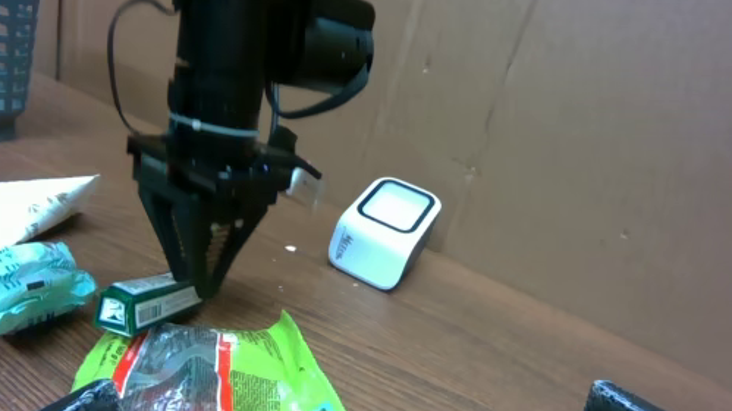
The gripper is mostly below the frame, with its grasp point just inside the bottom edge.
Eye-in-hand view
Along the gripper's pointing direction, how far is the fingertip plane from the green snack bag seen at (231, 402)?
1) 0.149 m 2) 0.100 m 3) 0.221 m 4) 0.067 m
1
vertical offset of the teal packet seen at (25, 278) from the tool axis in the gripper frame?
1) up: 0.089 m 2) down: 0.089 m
2
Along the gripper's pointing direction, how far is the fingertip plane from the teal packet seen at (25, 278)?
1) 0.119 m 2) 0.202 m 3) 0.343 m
2
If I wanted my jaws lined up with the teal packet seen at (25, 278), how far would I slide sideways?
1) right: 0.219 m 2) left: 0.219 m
2
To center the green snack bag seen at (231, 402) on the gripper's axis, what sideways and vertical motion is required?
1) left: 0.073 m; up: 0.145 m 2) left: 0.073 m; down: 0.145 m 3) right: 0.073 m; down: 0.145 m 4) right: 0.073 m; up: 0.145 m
2
